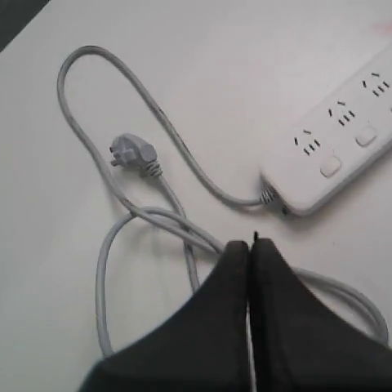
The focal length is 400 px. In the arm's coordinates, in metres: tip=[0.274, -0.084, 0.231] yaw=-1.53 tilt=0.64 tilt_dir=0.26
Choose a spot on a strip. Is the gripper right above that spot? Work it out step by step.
Strip: pixel (379, 106)
Where the gripper would land: (291, 286)
Gap right in the image ≈ 0.084 m
Gap up in the image ≈ 0.159 m
Image right, in the arm's axes = (cos(yaw), sin(yaw)) = (cos(-1.53), sin(-1.53)) = (0.041, -0.999)
Image up, in the arm's axes = (-sin(yaw), cos(yaw)) = (0.999, 0.041)
Move = gap right × image right + gap up × image up = 0.084 × (0.041, -0.999) + 0.159 × (0.999, 0.041) = (0.162, -0.077) m
Goal = tip + move = (0.274, -0.084) + (0.162, -0.077) = (0.436, -0.161) m
Length of the move = √(0.162² + (-0.077)²) = 0.179 m
Lined up (within 0.02 m)? 0.179 ≥ 0.02, so no
